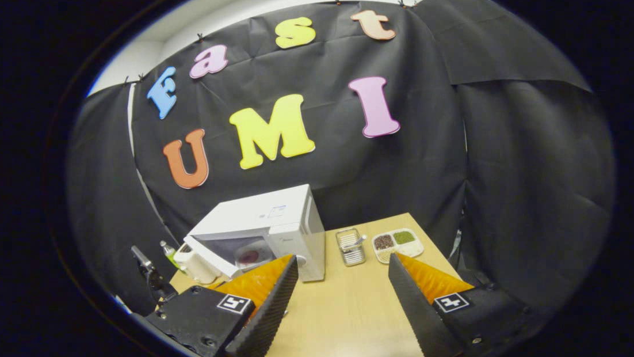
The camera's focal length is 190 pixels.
When you look at this picture and think about how far things are from the camera, which would you say is nearer, pixel x=302, y=288 or pixel x=300, y=90? Reply in plain English.
=> Comparing how far pixel x=302, y=288 and pixel x=300, y=90 are from the camera, the nearer is pixel x=302, y=288.
What's farther from the viewpoint: pixel x=327, y=304 or pixel x=455, y=124? Reply in plain English.
=> Out of pixel x=327, y=304 and pixel x=455, y=124, the one further from the camera is pixel x=455, y=124.
Identify the one closer to the camera: pixel x=224, y=229 or pixel x=235, y=102. Reply in plain English.
=> Of pixel x=224, y=229 and pixel x=235, y=102, the lower depth value goes to pixel x=224, y=229.
In this photo, does pixel x=307, y=145 lie less than 160 centimetres from the point the shot was taken from?
=> Yes.
Distance of pixel x=307, y=145 relative to pixel x=235, y=102? Reply in plain English.
=> distance from pixel x=235, y=102 to pixel x=307, y=145 is roughly 43.7 centimetres
Distance between pixel x=327, y=304 and pixel x=302, y=288 please
Reply in plain English.
=> The actual distance between pixel x=327, y=304 and pixel x=302, y=288 is close to 10.7 centimetres.
